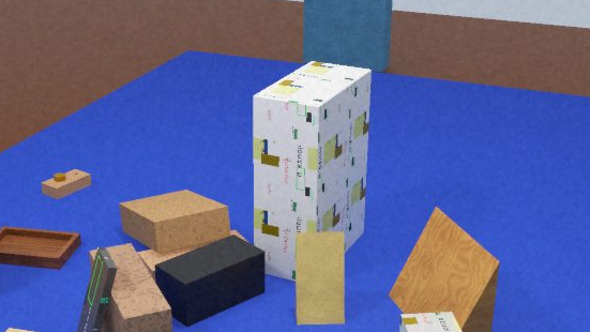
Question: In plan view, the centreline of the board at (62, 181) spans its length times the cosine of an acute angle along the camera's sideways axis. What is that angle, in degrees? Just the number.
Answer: 54

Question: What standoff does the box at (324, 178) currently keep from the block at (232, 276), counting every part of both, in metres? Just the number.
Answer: 0.022

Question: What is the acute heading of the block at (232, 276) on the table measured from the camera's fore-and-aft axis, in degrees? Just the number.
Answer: 47

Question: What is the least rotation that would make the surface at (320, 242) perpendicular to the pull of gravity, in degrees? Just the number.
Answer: 70

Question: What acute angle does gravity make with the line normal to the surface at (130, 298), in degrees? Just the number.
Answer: 0

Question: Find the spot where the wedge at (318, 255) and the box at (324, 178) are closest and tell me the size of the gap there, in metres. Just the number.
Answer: 0.046

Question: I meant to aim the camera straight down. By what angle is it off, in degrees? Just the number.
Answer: 67

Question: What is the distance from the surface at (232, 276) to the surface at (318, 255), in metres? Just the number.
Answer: 0.098

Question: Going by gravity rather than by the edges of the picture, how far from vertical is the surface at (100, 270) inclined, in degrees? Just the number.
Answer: 17

